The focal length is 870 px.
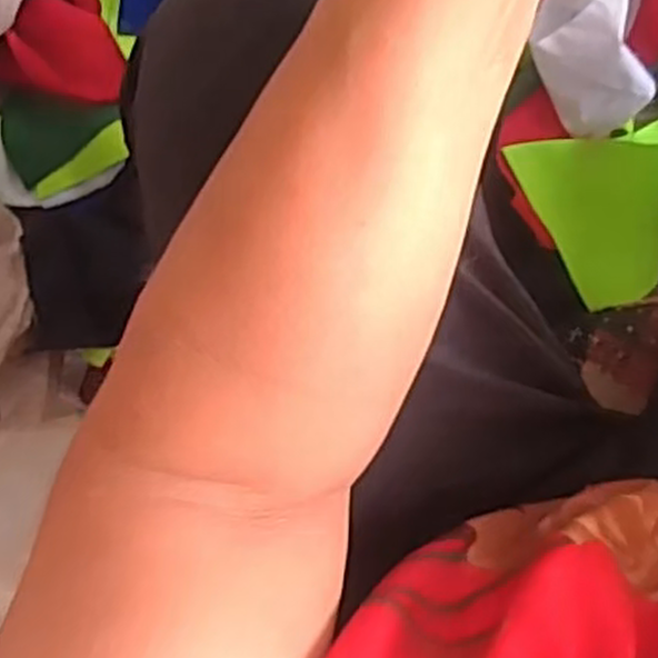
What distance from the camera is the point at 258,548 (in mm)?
243

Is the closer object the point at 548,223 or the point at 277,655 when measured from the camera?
the point at 277,655

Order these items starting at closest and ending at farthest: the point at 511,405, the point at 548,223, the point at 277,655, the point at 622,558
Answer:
the point at 277,655 → the point at 622,558 → the point at 511,405 → the point at 548,223

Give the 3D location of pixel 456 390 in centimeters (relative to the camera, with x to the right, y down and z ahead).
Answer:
(4.9, 2.2, 33.4)

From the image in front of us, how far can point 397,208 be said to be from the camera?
220mm

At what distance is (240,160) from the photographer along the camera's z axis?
22.8 cm

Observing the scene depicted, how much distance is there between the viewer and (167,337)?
23.7cm

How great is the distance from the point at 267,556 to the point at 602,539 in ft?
0.435

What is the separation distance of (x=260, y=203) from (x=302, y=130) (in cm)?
2.2

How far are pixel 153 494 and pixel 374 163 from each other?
0.104 meters

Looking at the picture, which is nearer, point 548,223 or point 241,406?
point 241,406

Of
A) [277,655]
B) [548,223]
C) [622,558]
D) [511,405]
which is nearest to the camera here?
[277,655]

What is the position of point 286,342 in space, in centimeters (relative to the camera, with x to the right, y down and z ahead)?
(-1.1, 0.3, 23.1)

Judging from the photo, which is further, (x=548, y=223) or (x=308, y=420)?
(x=548, y=223)

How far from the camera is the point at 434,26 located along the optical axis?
19.6cm

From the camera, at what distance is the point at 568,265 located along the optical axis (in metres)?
0.645

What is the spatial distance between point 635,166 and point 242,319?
47.7cm

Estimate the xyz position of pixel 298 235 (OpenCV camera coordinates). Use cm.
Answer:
(-0.7, -2.4, 21.8)

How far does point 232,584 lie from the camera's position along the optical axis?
23.3cm

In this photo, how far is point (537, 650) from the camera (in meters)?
0.246

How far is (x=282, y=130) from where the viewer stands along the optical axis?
21.7 centimetres

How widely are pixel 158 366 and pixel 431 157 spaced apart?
0.091 meters

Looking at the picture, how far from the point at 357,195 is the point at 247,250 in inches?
1.26
